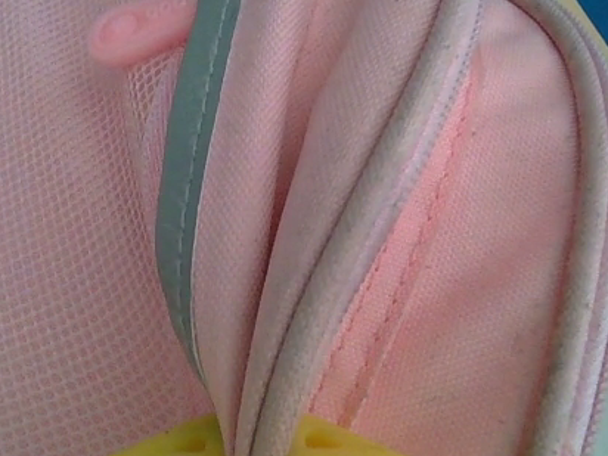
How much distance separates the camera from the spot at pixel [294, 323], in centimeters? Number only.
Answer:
7.7
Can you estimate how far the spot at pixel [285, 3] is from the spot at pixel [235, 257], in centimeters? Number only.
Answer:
4.7
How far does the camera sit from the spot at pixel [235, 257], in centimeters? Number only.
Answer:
8.7
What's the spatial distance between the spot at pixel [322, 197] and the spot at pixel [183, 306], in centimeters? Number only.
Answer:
2.8
